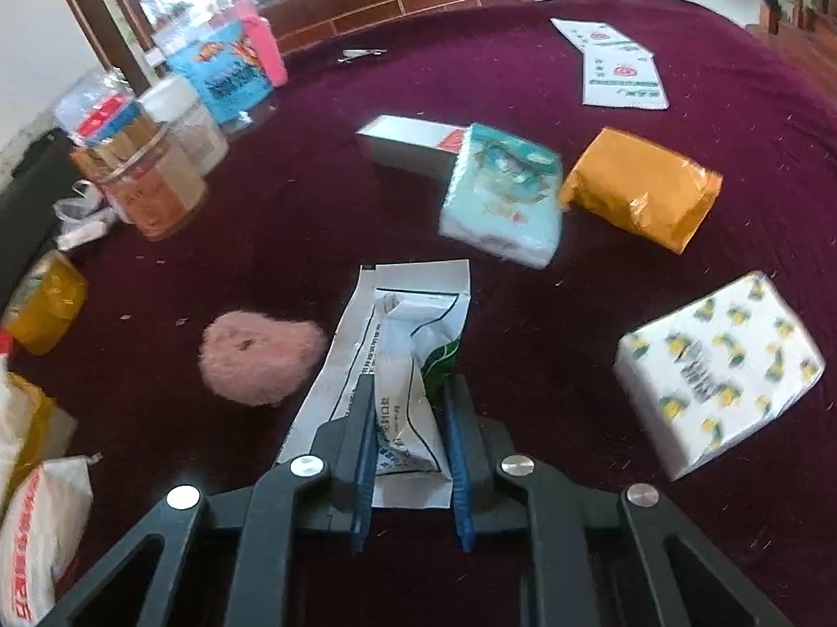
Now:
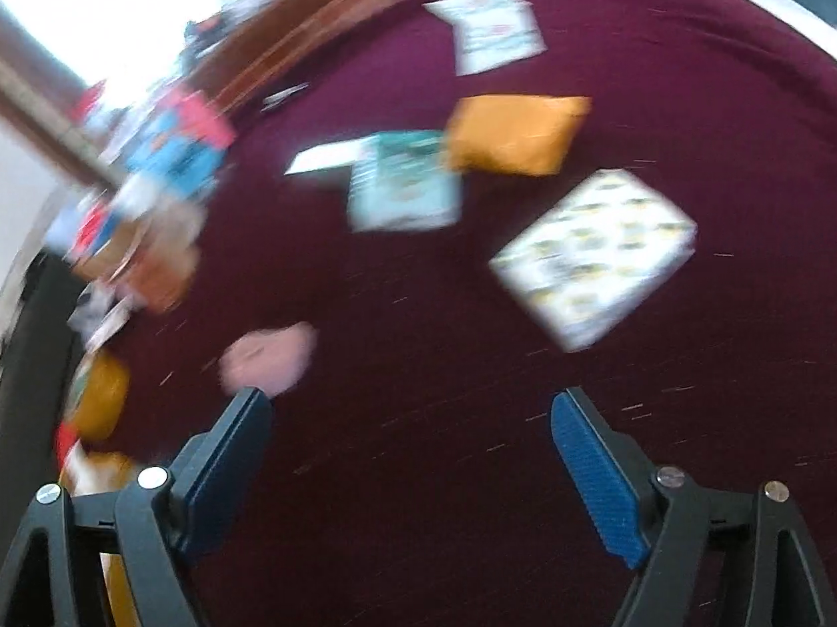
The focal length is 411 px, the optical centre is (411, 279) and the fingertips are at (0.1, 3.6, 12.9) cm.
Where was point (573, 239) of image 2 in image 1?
[721, 348]
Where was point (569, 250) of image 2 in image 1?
[712, 361]
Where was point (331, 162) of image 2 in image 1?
[413, 139]
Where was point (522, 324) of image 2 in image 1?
[618, 428]
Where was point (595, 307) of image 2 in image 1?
[726, 440]
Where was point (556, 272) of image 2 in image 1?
[692, 382]
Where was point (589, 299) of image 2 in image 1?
[717, 427]
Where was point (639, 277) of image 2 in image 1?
[767, 415]
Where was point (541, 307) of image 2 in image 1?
[669, 422]
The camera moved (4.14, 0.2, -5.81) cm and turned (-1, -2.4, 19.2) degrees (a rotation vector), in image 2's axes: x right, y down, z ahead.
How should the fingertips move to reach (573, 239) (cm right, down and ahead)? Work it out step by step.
Same point in image 1: (721, 348)
Lens distortion: too large to triangulate
Depth ~ 16.8 cm
Right of the camera ~ 7.0 cm
Down from the camera ~ -1.7 cm
Offset = (right, down, depth) - fingertips = (7.0, -1.7, 16.8) - (0.1, 3.6, 12.9) = (6.9, -5.3, 3.9) cm
If I closed now, would that point be between the fingertips? no
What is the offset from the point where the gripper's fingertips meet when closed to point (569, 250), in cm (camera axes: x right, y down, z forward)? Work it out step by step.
Same point in image 1: (712, 361)
Lens distortion: too large to triangulate
Depth ~ 16.6 cm
Right of the camera ~ 6.7 cm
Down from the camera ~ -1.2 cm
Offset = (right, down, depth) - fingertips = (6.7, -1.2, 16.6) - (0.1, 3.6, 12.9) = (6.6, -4.8, 3.7) cm
If I closed now, would that point be between the fingertips? no
